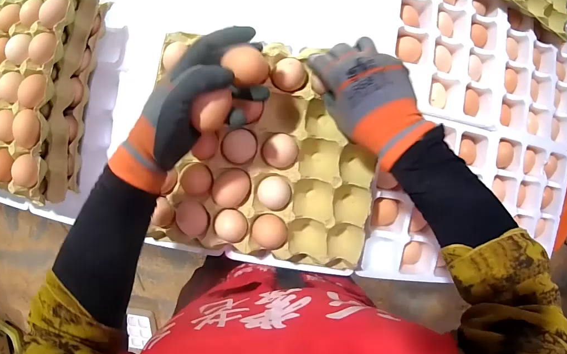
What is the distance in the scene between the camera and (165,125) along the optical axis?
0.914 ft

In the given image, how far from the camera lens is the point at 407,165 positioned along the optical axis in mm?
293

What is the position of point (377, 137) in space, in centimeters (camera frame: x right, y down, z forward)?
(8.4, -3.6, 29.7)

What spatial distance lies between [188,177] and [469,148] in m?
0.411

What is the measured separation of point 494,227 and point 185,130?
0.967 feet

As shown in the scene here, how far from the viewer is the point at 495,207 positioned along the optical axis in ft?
0.922

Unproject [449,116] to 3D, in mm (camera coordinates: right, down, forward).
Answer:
(234, -88, 442)

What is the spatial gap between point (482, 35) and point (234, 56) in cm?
40.9

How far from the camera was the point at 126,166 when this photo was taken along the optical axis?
28.7 centimetres

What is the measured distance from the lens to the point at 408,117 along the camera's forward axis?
0.972 feet

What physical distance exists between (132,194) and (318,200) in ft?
0.776

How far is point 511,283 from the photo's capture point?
0.241 meters

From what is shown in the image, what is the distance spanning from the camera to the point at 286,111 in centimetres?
42.7

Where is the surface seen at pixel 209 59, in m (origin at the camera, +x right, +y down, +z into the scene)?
(-0.075, -0.115, 0.319)

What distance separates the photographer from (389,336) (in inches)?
8.83

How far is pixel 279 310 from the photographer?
0.268 m

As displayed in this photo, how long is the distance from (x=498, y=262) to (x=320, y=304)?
0.529 ft
